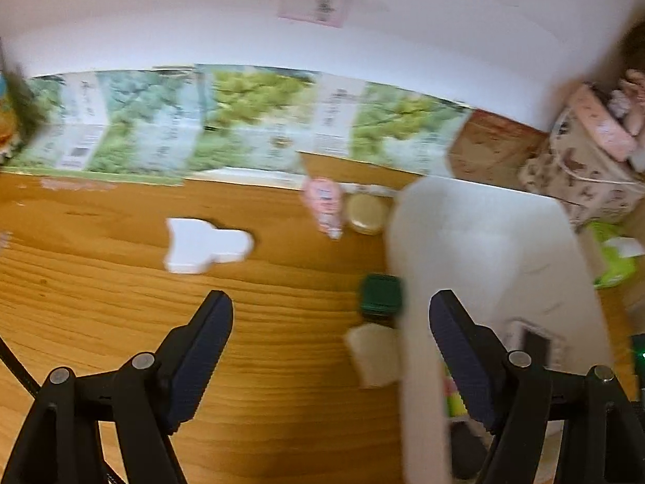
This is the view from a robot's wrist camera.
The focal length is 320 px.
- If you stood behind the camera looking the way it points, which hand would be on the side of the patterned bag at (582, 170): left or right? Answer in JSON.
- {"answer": "right"}
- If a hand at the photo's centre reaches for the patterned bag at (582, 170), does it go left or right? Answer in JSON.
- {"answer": "right"}
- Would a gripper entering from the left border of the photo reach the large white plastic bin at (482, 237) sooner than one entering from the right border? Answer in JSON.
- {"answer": "no"}
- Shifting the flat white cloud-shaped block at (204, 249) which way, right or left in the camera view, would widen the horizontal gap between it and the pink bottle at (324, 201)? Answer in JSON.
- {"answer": "left"}
